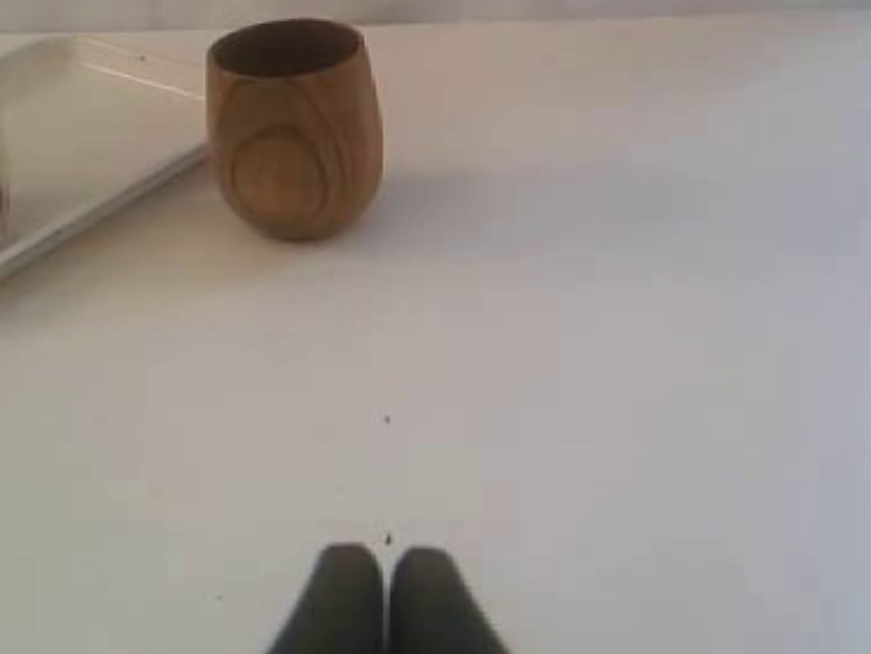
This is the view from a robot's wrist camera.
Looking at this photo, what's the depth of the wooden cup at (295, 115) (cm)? 44.0 cm.
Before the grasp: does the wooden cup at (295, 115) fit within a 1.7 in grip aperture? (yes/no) No.
